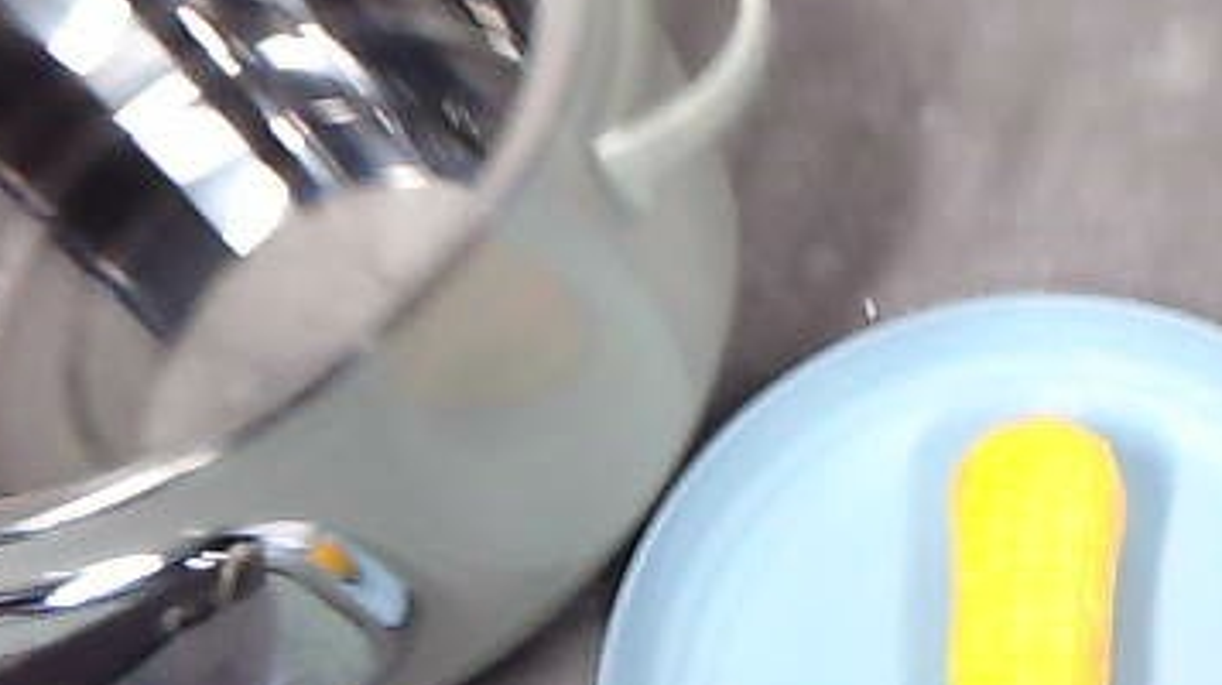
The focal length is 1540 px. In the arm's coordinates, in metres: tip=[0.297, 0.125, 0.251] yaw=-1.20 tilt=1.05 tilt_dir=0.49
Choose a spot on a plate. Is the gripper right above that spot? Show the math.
Plate: pixel (771, 666)
Where the gripper would land: below the image
Error right in the image: about -0.056 m
Error up in the image: about 0.100 m
Image right, in the arm's axes = (cos(yaw), sin(yaw)) = (cos(-1.20), sin(-1.20)) = (0.362, -0.932)
Image up, in the arm's axes = (-sin(yaw), cos(yaw)) = (0.932, 0.362)
Move = error right * image right + error up * image up = -0.056 * (0.362, -0.932) + 0.100 * (0.932, 0.362) = (0.073, 0.088) m
Target = tip + move = (0.297, 0.125) + (0.073, 0.088) = (0.370, 0.213) m
Distance to move = sqrt(0.073^2 + 0.088^2) = 0.114 m
Lined up (within 0.02 m)? 0.114 >= 0.02, so no
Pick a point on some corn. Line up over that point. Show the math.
Corn: pixel (1038, 494)
Where the gripper would land: below the image
Error right in the image: about 0.013 m
Error up in the image: about 0.119 m
Image right, in the arm's axes = (cos(yaw), sin(yaw)) = (cos(-1.20), sin(-1.20)) = (0.362, -0.932)
Image up, in the arm's axes = (-sin(yaw), cos(yaw)) = (0.932, 0.362)
Move = error right * image right + error up * image up = 0.013 * (0.362, -0.932) + 0.119 * (0.932, 0.362) = (0.116, 0.031) m
Target = tip + move = (0.297, 0.125) + (0.116, 0.031) = (0.413, 0.156) m
Distance to move = sqrt(0.116^2 + 0.031^2) = 0.120 m
Lined up to begin with (within 0.02 m)? 0.120 >= 0.02, so no
